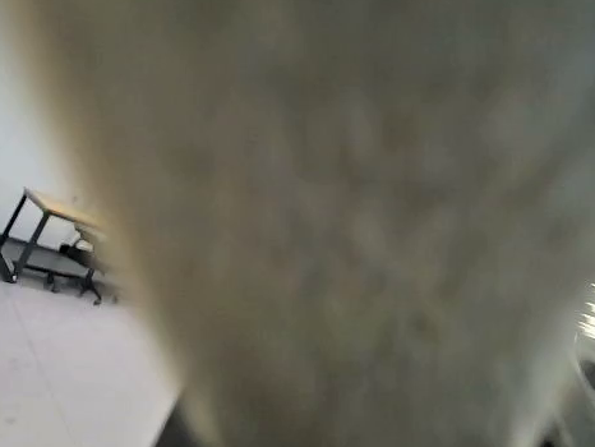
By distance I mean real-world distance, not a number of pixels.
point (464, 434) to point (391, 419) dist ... 1.1 cm.
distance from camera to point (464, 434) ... 5.1 cm.
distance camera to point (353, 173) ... 4.5 cm.
